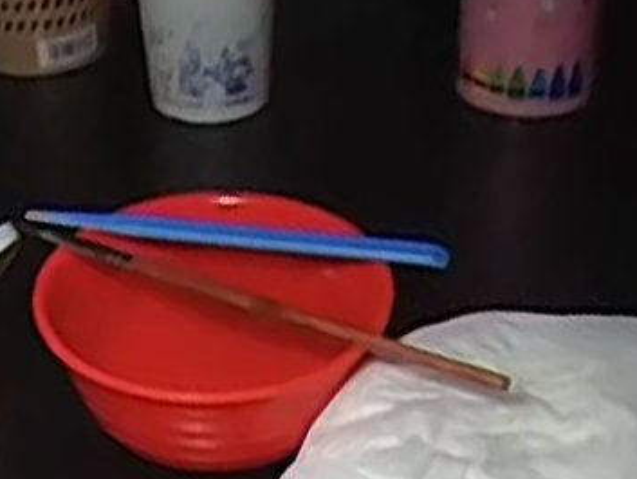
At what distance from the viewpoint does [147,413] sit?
1.352ft

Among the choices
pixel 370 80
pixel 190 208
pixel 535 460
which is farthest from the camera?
pixel 370 80

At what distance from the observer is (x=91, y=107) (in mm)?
689

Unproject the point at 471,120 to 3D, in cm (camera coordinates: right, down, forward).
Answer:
(7.1, -5.6, 66.2)

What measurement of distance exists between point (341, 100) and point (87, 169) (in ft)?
0.43

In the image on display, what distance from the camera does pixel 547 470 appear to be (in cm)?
39.1

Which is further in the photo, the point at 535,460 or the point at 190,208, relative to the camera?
the point at 190,208

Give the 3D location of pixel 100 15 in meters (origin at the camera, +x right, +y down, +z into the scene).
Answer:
(-0.110, -0.113, 0.690)

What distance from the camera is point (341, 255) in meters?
0.45

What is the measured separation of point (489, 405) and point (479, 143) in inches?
11.00

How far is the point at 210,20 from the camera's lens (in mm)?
616

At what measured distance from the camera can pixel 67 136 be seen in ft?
2.28

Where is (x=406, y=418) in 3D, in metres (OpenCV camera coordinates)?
(0.025, 0.051, 0.401)

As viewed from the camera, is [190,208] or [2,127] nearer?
[190,208]

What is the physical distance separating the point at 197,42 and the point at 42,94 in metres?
0.12

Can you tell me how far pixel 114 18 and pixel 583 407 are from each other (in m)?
0.37

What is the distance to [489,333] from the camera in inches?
17.04

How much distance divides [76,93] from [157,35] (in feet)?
0.27

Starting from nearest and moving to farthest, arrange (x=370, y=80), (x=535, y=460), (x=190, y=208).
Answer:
(x=535, y=460)
(x=190, y=208)
(x=370, y=80)

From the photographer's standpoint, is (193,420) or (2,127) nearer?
(193,420)

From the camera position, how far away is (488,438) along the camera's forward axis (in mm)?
399

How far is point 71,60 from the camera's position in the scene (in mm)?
694
